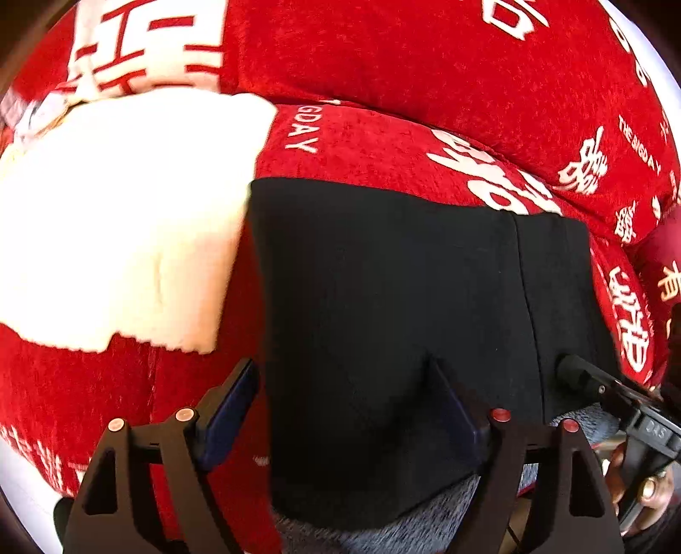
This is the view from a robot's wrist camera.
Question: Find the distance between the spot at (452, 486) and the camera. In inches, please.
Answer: 3.6 in.

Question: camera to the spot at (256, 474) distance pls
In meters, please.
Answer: 0.125 m.

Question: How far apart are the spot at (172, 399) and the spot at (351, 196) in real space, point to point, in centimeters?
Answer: 16.8 cm.

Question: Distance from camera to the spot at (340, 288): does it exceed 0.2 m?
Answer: No.

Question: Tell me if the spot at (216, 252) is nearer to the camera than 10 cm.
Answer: No.

